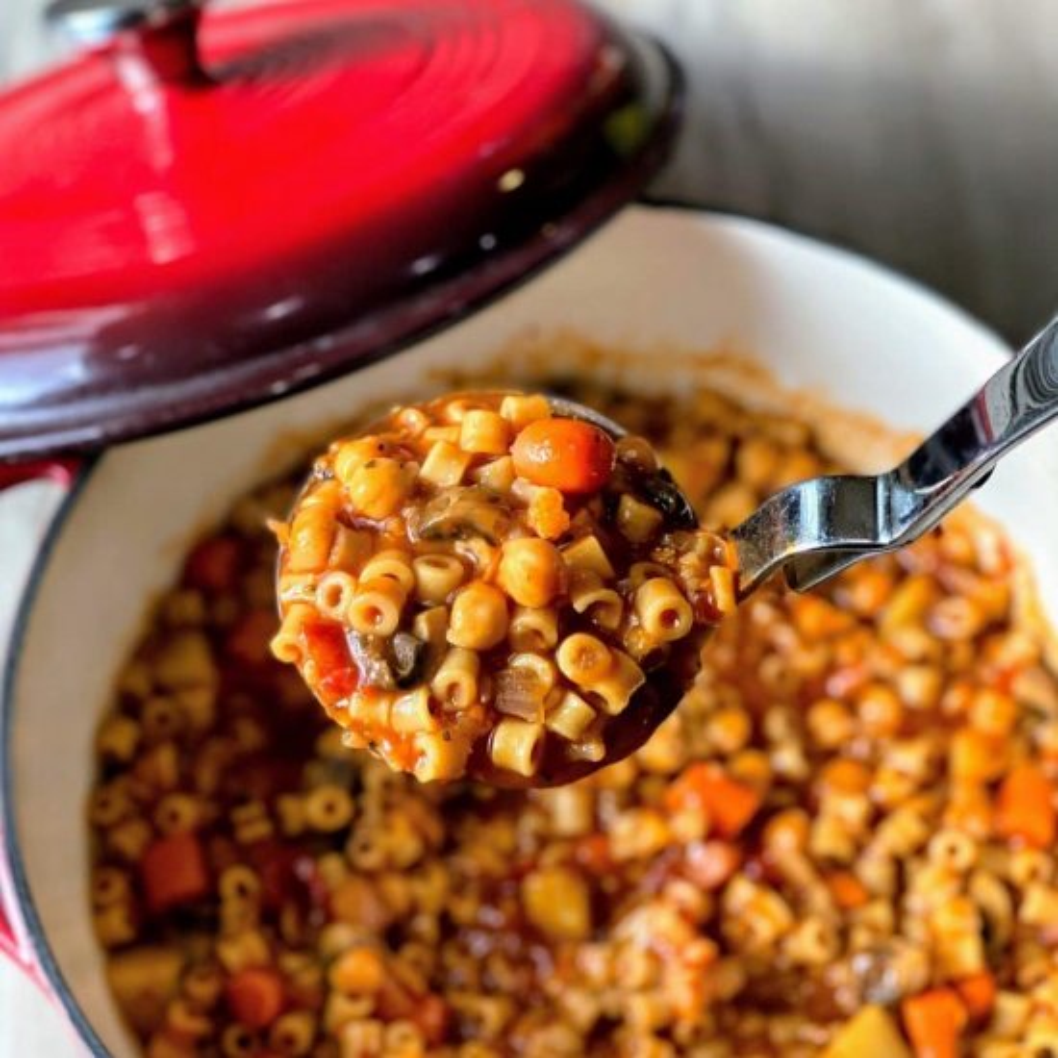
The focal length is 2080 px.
The estimated width of the orange vegetable piece at (564,454) is 15mm.
Tip to tip, the orange vegetable piece at (564,454) measures about 21mm.
